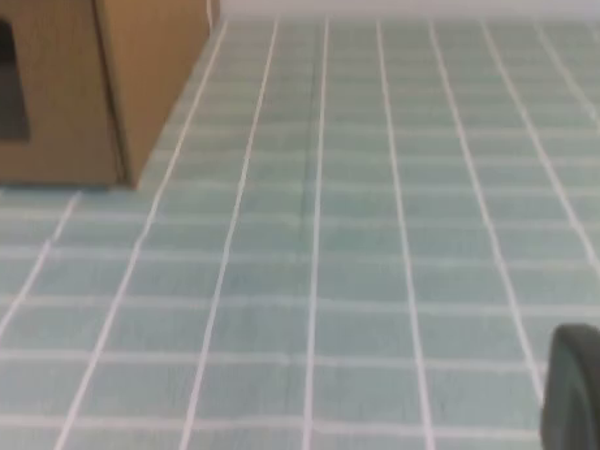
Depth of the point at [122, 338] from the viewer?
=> The estimated depth of the point at [122, 338] from the camera is 36 cm.
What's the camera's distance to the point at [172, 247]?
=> The camera depth at the point at [172, 247] is 42 cm.
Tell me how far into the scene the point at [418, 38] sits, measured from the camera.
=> The point at [418, 38] lies at roughly 68 cm from the camera.
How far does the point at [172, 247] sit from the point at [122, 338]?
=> The Euclidean distance from the point at [122, 338] to the point at [172, 247] measures 7 cm.
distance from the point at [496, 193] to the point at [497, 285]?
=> In the real scene, the point at [496, 193] and the point at [497, 285] are separated by 9 cm, point to point.
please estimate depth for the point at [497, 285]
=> The point at [497, 285] lies at roughly 39 cm from the camera.
